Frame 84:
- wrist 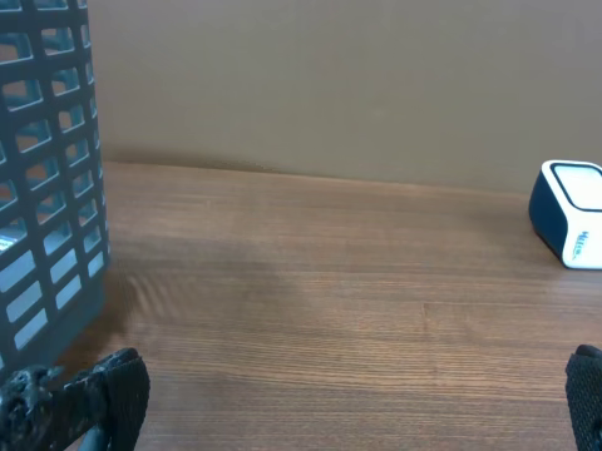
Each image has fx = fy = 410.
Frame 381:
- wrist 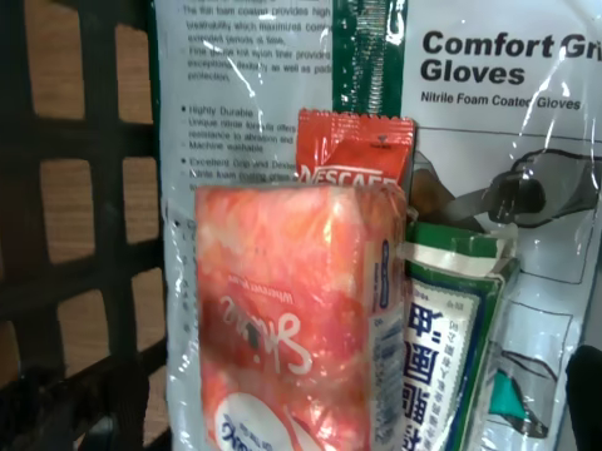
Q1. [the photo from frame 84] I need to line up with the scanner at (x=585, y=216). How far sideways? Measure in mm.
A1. right by 247 mm

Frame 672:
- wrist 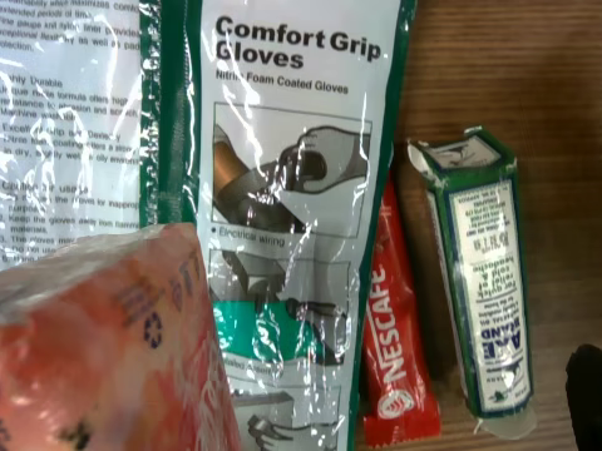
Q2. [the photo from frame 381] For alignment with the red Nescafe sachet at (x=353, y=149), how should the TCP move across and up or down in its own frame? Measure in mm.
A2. left by 1 mm, then up by 40 mm

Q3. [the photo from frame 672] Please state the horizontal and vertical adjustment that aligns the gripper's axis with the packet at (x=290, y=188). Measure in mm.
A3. left by 22 mm, then up by 25 mm

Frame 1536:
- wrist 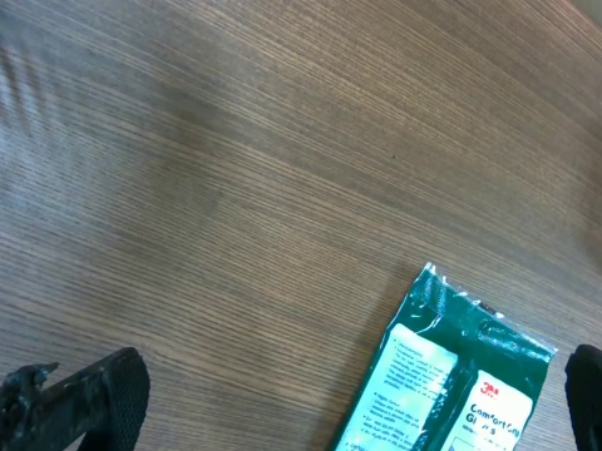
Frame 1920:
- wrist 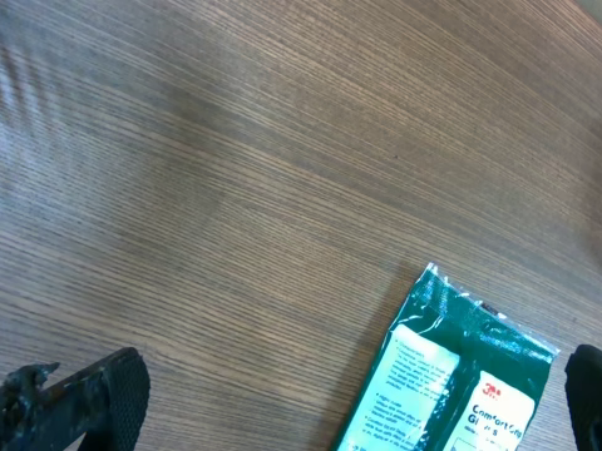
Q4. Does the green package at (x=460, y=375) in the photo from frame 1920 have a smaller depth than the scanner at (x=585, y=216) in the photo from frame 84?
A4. yes

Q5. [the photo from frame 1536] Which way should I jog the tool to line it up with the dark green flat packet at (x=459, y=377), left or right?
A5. right

